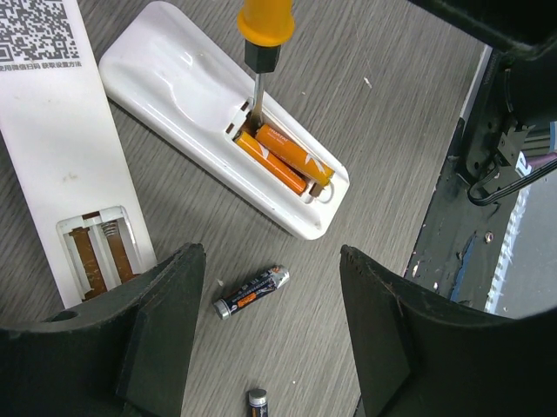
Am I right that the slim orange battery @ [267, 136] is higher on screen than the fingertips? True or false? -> True.
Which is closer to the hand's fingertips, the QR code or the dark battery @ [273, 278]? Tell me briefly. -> The dark battery is the closer one.
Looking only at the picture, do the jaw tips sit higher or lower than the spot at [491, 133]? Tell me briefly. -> The jaw tips are lower in the picture.
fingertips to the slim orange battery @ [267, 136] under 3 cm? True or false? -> False.
